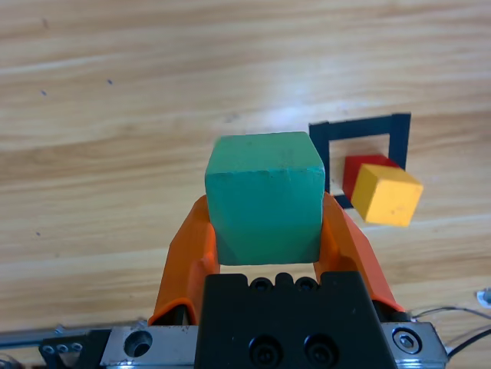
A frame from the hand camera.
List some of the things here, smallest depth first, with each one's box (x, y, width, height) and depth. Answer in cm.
yellow cube: [351, 165, 72, 62], 24.9 cm
red cube: [342, 155, 57, 46], 30.3 cm
dark blue square frame: [309, 113, 102, 95], 30.5 cm

